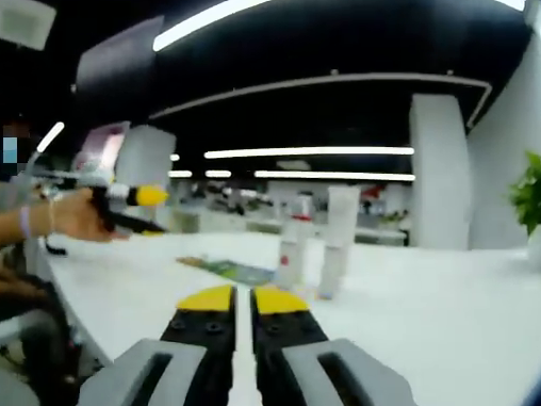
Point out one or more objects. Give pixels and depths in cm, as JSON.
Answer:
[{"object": "taller white tube", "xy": [342, 212], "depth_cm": 39.5}, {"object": "flat pack", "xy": [229, 270], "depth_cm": 44.4}]

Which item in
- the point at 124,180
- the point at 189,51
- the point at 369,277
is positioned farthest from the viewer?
the point at 124,180

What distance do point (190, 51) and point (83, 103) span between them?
2.311 m

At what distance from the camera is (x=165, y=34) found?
65.83 inches

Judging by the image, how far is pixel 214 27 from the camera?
198.2 centimetres

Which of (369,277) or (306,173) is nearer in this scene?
(369,277)

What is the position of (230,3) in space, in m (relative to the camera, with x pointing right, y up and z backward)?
(-0.284, 1.673, -1.336)

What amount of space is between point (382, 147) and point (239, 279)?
186.83 inches

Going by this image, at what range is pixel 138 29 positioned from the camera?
0.618m

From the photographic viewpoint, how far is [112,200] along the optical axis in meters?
0.314

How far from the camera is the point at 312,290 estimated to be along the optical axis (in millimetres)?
372

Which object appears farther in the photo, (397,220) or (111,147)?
(397,220)

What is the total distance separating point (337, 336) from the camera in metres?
0.209

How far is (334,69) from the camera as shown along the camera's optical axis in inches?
91.30

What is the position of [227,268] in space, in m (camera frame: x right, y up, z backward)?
(-0.088, -0.138, -0.458)

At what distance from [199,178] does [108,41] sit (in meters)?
4.749

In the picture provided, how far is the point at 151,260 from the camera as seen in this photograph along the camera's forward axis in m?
0.420

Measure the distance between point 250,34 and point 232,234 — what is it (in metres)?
2.363
